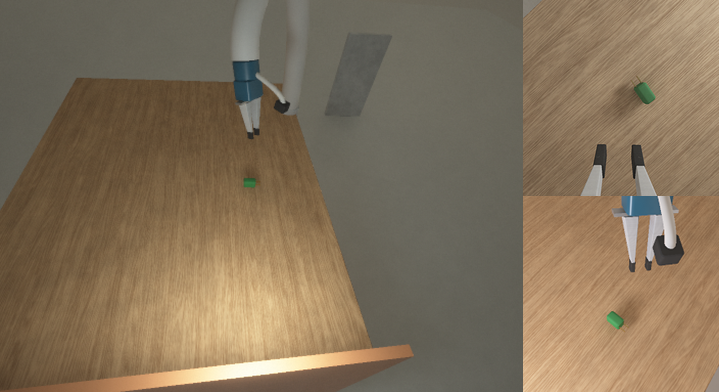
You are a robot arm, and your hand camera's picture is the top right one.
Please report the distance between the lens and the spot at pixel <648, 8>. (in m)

0.24 m

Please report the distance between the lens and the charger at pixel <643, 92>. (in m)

0.23 m

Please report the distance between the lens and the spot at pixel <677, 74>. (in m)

0.26 m

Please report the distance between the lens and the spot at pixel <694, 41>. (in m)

0.26 m

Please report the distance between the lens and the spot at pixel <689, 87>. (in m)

0.27 m

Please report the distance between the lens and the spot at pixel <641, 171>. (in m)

0.10 m

